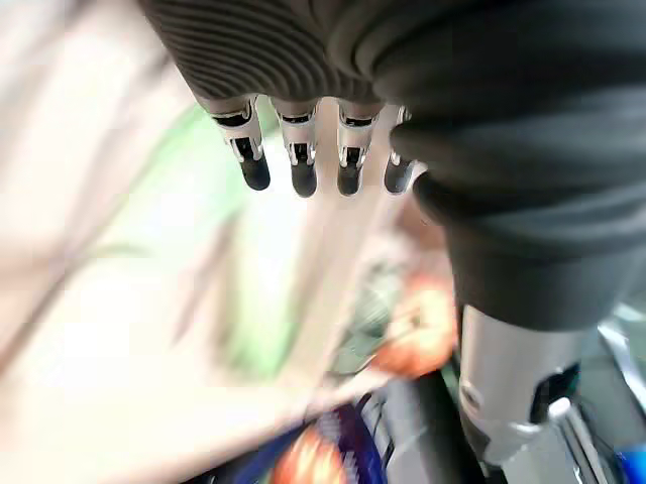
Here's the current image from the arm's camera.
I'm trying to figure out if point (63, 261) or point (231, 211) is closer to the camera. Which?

point (63, 261)

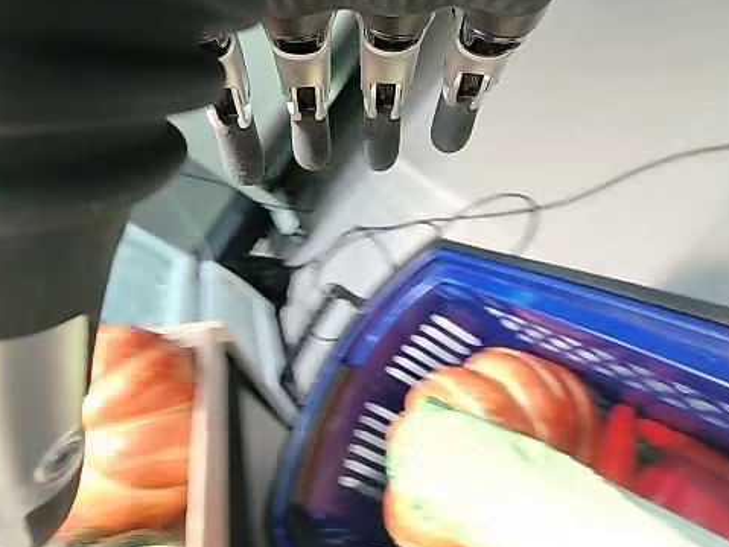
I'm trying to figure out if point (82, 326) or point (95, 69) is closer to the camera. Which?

point (95, 69)

